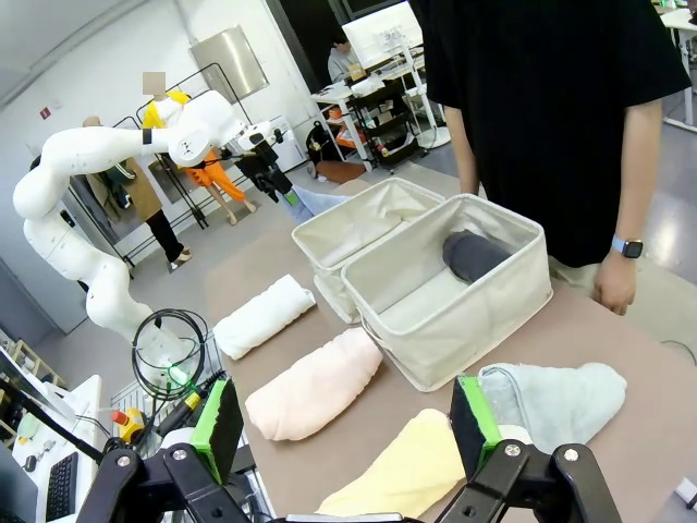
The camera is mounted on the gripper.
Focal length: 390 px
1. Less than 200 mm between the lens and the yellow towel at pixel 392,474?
Nope
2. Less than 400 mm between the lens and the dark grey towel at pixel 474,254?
Nope
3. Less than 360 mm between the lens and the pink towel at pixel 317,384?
Nope
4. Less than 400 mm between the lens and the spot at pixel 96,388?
Nope
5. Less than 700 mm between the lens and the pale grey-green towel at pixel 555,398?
Yep
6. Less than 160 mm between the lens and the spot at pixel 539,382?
Nope
